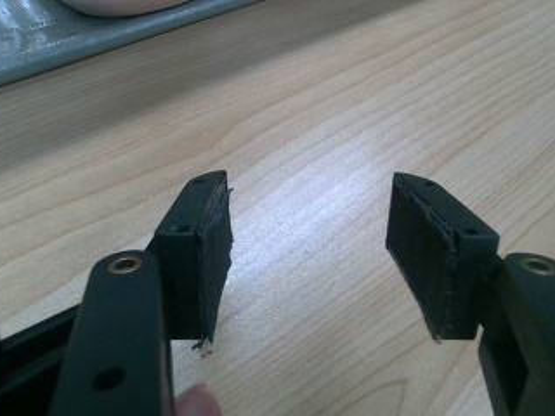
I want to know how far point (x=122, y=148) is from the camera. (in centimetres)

Around 16.3 cm.

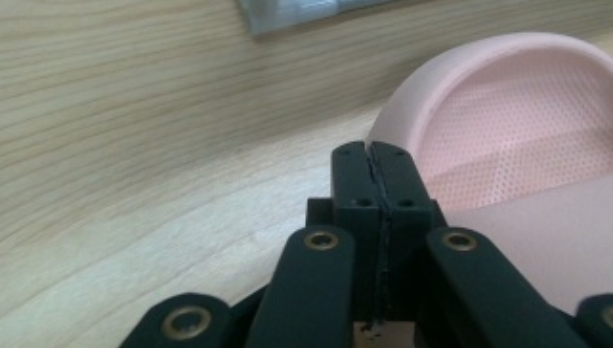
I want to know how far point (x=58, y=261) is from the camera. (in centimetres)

Around 12.5 cm.

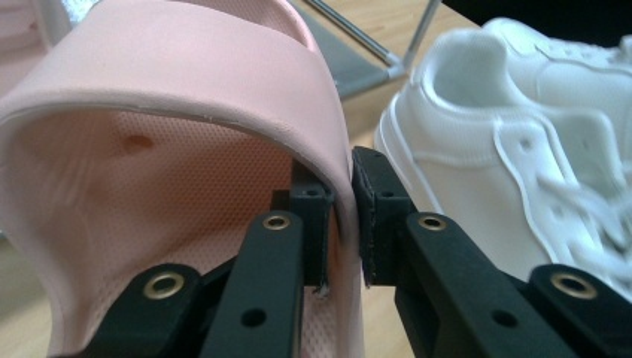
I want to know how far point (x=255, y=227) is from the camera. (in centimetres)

Around 7.4 cm.

